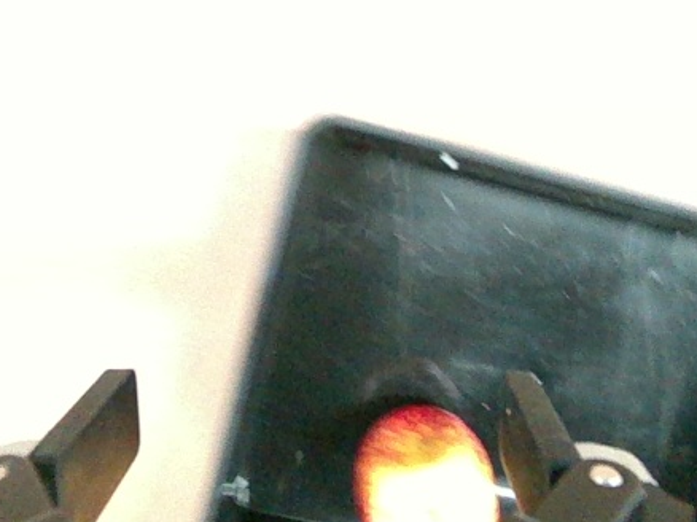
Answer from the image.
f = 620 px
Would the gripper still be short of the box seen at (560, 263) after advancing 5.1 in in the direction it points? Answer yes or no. Yes.
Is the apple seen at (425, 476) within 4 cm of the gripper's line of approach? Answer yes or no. No.
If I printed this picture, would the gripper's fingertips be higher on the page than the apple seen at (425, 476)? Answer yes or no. Yes.
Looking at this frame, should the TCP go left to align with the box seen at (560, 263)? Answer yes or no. No.
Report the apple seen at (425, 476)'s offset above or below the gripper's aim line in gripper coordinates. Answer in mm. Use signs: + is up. -92
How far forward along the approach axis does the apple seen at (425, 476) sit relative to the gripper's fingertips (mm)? 118
